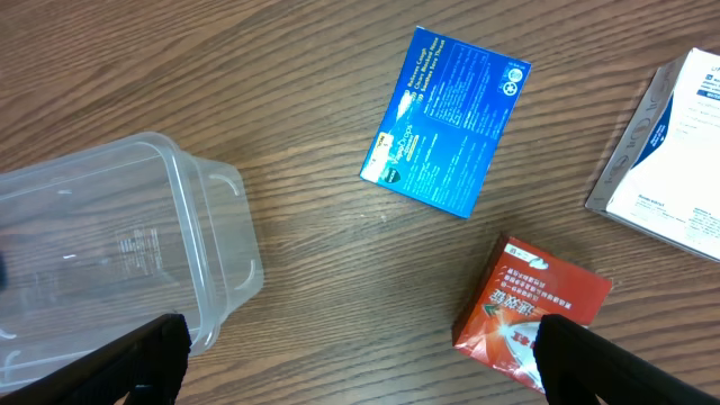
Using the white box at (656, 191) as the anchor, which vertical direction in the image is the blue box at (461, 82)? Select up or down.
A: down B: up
B: up
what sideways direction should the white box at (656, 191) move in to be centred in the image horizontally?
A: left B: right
A: left
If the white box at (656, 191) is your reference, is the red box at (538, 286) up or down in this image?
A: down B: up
A: down
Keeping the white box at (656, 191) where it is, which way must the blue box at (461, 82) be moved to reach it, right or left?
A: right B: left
A: right
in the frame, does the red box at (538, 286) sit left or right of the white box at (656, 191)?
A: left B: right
A: left
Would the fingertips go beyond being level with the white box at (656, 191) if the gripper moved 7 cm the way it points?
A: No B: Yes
A: No
